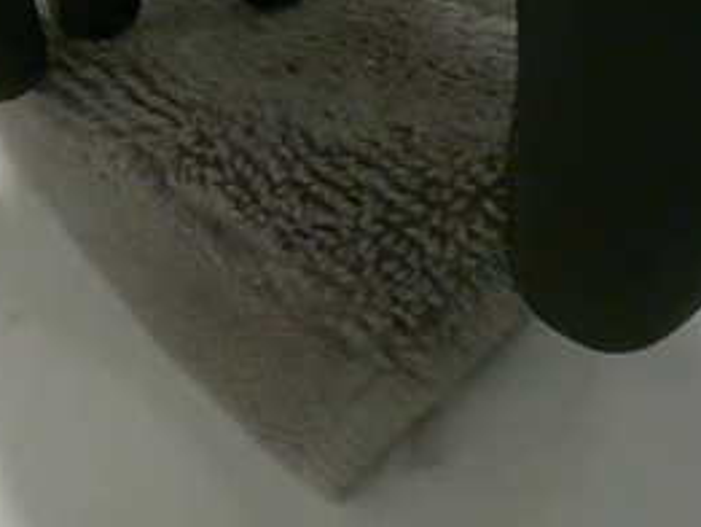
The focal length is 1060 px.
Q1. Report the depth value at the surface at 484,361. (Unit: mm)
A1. Looking through the camera, the surface at 484,361 is about 128mm away.

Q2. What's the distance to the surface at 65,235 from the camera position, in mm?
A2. Seen from the camera, the surface at 65,235 lies at a depth of 158mm.

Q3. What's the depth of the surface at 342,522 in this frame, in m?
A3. The range from the camera to the surface at 342,522 is 0.120m.

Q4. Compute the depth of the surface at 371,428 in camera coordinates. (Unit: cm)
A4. The range from the camera to the surface at 371,428 is 12.3cm.

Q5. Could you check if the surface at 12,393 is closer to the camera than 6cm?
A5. no

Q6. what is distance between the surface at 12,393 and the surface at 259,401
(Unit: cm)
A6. The surface at 12,393 and the surface at 259,401 sit about 3.8cm from each other.

